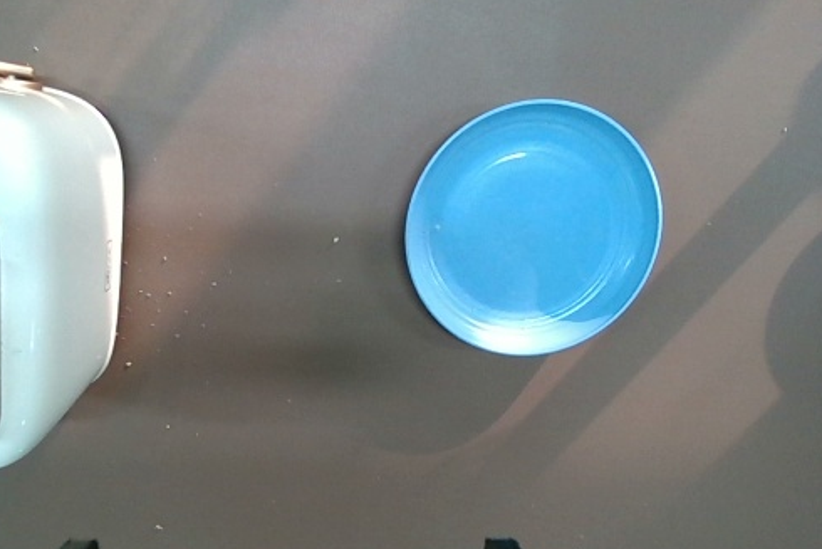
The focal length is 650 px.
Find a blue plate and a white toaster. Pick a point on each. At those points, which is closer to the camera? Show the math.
Blue plate: pixel (534, 224), depth ≈ 51.6 cm
White toaster: pixel (4, 151), depth ≈ 33.2 cm
Comparison: 33.2 < 51.6
Closer to the camera: white toaster
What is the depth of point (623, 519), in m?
0.608
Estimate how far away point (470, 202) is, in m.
0.509
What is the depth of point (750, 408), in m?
0.582
